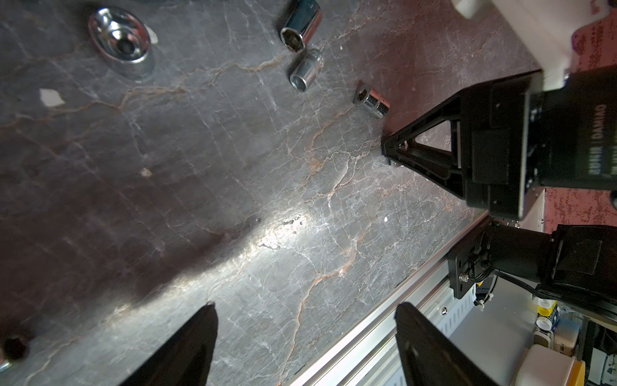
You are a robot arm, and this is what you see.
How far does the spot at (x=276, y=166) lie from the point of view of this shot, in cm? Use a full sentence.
The scene depth at the spot at (x=276, y=166) is 15.1 centimetres.

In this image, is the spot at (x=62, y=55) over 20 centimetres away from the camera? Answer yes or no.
No.

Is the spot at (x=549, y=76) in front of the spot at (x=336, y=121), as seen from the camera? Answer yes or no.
Yes.

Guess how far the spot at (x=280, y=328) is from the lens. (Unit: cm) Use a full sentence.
The spot at (x=280, y=328) lies at roughly 16.5 centimetres from the camera.

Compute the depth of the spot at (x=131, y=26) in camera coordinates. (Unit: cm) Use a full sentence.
Judging by eye, the spot at (x=131, y=26) is 9.0 centimetres from the camera.

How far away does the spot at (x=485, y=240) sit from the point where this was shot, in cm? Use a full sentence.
Judging by eye, the spot at (x=485, y=240) is 31.0 centimetres from the camera.

